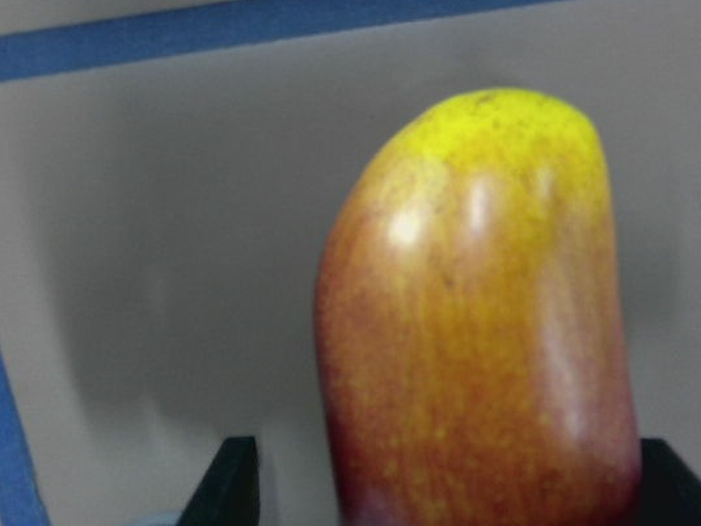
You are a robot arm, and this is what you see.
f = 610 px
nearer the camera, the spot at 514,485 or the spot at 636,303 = the spot at 514,485
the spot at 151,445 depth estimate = 14.9 cm
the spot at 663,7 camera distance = 13.8 cm
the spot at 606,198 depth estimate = 12.1 cm
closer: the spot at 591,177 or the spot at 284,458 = the spot at 591,177
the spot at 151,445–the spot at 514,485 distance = 8.7 cm
